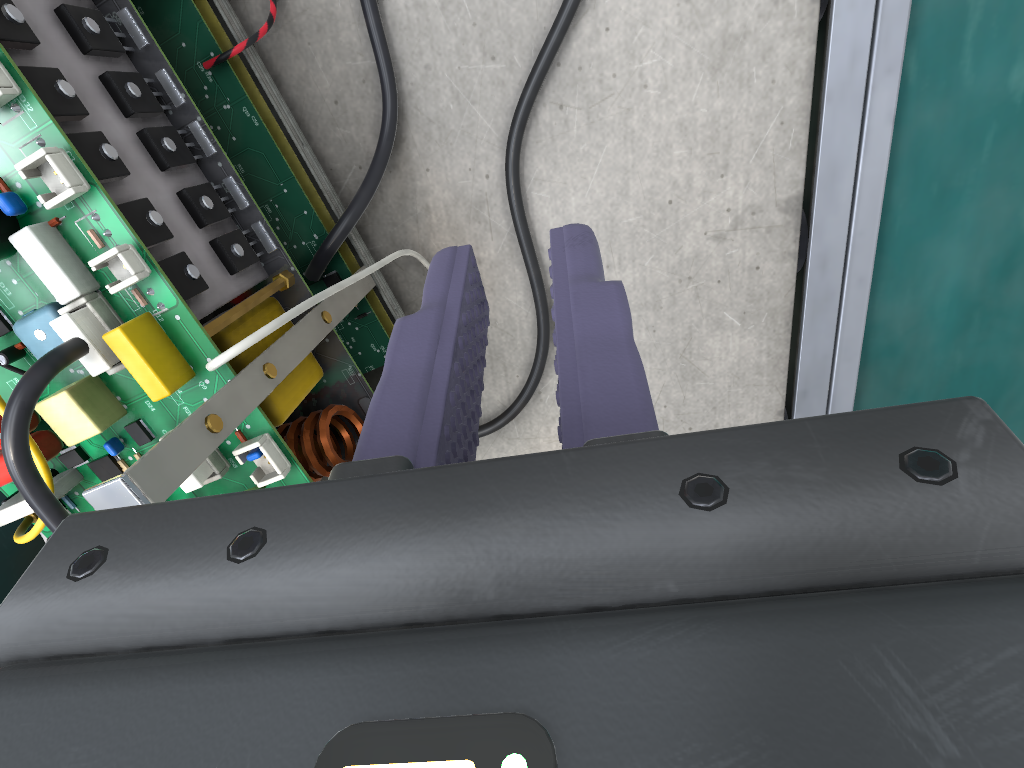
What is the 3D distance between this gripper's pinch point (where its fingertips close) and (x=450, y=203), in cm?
21.5

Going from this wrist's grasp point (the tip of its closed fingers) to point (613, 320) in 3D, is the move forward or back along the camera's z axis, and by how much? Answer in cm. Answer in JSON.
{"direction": "back", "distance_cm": 4.3}

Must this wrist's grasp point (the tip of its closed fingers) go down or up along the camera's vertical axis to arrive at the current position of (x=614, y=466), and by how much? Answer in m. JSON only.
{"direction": "down", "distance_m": 0.038}

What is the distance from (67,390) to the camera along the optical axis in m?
0.198

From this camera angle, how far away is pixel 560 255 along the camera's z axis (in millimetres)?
130

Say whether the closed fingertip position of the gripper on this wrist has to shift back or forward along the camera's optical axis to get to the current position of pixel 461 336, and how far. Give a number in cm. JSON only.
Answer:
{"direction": "back", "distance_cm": 3.2}

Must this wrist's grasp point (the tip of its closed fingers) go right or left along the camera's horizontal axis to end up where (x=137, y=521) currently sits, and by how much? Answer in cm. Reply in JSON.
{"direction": "left", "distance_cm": 4.8}

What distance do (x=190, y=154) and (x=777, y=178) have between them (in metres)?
0.293

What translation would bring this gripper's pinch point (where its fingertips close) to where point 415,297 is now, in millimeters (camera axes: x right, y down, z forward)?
(-63, -26, 224)

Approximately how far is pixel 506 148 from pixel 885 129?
0.199m

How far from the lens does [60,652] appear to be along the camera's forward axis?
0.204 ft

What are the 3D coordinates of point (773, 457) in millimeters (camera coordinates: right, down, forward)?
(27, 8, 61)

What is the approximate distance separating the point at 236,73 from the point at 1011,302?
45.5 cm

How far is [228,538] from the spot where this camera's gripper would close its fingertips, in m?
0.100

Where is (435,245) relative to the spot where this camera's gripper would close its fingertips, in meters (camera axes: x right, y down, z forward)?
(-0.048, -0.055, 0.208)

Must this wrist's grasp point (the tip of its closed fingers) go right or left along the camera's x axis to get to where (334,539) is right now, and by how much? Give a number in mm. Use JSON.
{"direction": "left", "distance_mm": 21}

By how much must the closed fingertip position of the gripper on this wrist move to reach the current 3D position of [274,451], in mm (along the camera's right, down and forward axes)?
(-88, 53, 64)

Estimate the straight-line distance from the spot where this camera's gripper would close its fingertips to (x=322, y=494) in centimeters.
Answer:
9.3

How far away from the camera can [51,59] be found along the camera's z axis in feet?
0.653

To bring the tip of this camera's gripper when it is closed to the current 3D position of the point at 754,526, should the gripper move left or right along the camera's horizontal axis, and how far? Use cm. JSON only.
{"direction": "right", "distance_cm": 2.1}
